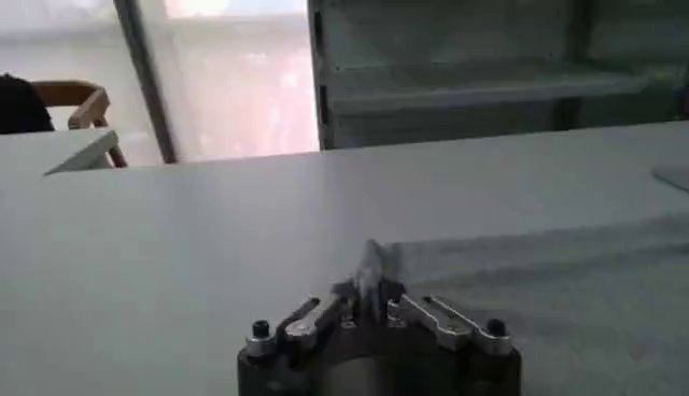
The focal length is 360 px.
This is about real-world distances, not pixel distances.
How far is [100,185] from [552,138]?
545 millimetres

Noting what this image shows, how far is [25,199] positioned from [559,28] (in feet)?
5.078

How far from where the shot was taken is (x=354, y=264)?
0.828 ft

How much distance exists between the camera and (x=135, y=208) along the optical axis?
34.4 centimetres

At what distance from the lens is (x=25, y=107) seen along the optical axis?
4.027ft

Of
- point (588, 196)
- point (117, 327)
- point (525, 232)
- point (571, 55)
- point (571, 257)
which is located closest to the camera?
point (117, 327)

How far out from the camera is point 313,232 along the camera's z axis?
11.45 inches

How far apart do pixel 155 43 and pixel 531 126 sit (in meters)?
1.512

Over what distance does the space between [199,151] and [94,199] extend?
1305 millimetres

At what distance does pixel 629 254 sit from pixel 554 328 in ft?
0.336

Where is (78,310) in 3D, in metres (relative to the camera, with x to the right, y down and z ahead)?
(-0.173, 0.070, 0.228)

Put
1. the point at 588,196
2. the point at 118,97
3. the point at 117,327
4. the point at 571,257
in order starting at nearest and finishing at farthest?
the point at 117,327 < the point at 571,257 < the point at 588,196 < the point at 118,97

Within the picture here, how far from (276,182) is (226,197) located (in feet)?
0.175

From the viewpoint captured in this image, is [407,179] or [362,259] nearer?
[362,259]

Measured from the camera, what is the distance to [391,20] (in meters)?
1.196

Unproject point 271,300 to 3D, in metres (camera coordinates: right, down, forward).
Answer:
(-0.047, 0.063, 0.226)

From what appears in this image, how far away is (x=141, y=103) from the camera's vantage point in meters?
1.492

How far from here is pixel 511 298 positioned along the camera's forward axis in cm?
21.5

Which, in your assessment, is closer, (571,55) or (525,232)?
(525,232)

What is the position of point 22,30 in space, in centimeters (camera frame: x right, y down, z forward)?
(-122.8, -65.3, 134.6)

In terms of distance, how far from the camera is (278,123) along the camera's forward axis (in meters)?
1.526

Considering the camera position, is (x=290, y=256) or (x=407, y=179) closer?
(x=290, y=256)

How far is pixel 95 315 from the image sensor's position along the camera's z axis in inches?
8.75
